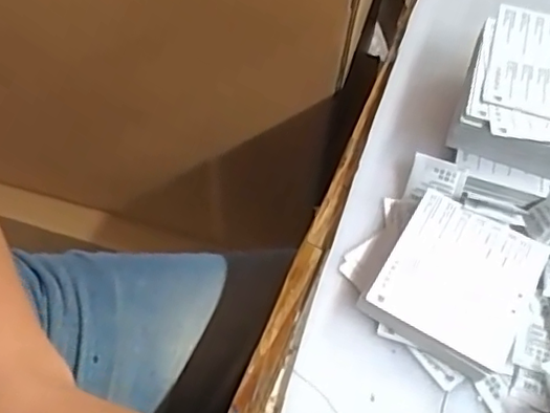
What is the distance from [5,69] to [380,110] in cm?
37.2

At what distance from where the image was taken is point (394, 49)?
57.2 cm

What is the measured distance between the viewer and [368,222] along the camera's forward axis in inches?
18.52

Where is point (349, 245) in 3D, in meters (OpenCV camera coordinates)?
(0.053, 0.028, 0.454)

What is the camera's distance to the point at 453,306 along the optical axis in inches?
15.97

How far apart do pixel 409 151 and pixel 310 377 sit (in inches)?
7.68

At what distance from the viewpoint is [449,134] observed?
47.6 cm

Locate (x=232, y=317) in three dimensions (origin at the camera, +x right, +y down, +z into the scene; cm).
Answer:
(-3.6, 9.2, 53.3)

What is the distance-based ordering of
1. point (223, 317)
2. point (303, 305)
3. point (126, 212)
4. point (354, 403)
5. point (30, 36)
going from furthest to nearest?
point (126, 212)
point (30, 36)
point (223, 317)
point (303, 305)
point (354, 403)

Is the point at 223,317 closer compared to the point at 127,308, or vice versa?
the point at 127,308

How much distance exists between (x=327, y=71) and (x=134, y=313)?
0.257 m

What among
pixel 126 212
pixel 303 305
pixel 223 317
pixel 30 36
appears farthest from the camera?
pixel 126 212

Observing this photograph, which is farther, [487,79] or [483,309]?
[487,79]

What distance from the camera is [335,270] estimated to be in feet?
1.458

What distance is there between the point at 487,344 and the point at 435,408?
2.02 inches

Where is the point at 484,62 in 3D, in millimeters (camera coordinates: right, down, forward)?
(159, -109, 489)

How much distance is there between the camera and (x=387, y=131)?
1.686 feet

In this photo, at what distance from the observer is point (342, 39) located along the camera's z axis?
0.517 m

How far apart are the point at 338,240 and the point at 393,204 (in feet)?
0.167

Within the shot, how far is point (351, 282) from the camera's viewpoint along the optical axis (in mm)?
439

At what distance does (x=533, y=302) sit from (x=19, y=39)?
19.66 inches

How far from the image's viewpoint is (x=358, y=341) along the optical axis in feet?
1.381

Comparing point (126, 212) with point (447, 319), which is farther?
point (126, 212)
